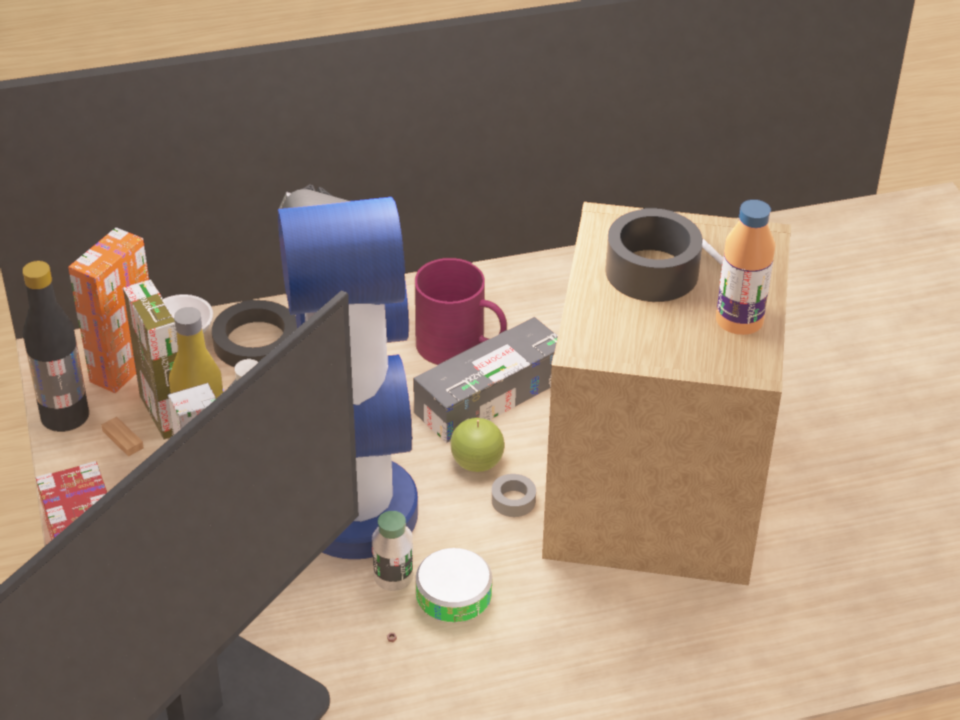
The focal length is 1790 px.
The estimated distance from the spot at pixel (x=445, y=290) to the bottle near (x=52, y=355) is 51cm.
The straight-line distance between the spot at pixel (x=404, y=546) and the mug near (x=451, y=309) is 37cm.
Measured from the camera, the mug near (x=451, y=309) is 222cm away.
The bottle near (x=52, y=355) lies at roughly 210cm from the camera.
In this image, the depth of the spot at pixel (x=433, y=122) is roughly 253cm.
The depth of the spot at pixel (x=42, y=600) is 150cm.
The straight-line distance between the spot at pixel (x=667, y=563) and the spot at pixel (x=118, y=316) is 73cm.
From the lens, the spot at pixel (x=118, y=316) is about 218cm away.
